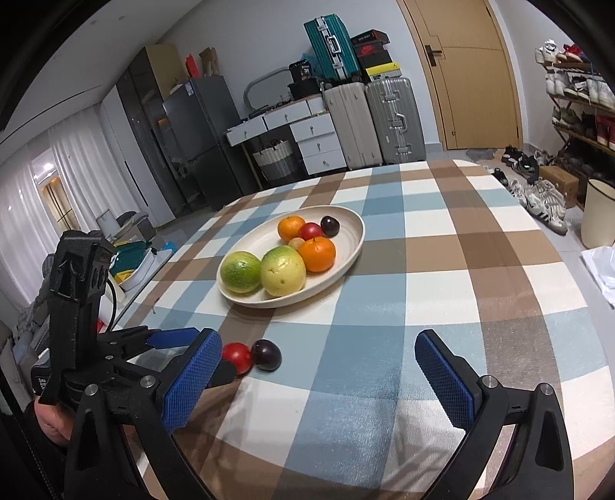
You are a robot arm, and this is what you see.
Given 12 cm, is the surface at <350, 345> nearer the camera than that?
No.
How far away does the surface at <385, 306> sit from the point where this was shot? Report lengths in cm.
20.5 cm.
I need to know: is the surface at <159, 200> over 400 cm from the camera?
No.
